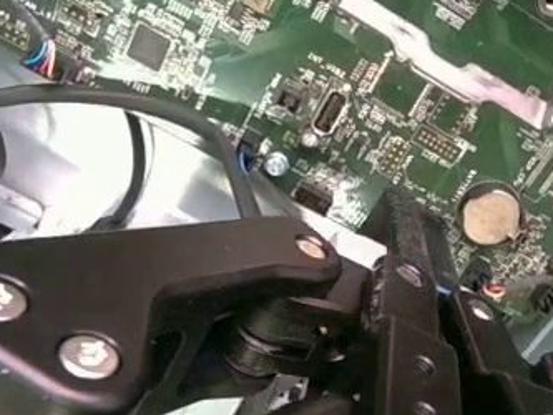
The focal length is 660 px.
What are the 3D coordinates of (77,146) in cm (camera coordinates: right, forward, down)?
(-7.0, 24.8, -2.1)

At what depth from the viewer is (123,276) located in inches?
3.39

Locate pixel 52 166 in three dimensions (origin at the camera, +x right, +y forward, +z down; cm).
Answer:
(-8.1, 25.2, -1.4)

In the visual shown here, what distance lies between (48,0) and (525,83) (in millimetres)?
151

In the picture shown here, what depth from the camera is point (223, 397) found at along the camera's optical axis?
0.11 metres

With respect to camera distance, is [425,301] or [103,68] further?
[103,68]

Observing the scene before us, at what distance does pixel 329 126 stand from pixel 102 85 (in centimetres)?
7.6

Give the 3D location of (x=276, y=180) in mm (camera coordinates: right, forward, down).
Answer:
(0, 230, -9)

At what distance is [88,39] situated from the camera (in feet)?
0.72

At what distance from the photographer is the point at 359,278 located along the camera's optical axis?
0.413 ft

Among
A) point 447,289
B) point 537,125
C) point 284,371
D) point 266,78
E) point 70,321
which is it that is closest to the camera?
point 70,321

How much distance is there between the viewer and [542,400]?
0.09 meters

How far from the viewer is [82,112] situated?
243mm

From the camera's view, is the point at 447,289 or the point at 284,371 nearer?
the point at 284,371

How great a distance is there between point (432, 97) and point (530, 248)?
6.6cm

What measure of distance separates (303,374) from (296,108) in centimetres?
12.2

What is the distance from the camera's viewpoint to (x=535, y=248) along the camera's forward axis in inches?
8.92

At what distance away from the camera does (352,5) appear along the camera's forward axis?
0.16 metres

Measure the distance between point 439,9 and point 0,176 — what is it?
0.15m

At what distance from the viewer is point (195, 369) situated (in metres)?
0.11

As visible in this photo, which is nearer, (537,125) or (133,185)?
(537,125)

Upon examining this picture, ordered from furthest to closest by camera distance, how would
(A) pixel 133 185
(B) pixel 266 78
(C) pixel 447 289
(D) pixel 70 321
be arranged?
(A) pixel 133 185 → (B) pixel 266 78 → (C) pixel 447 289 → (D) pixel 70 321

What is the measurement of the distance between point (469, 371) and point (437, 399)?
25 millimetres
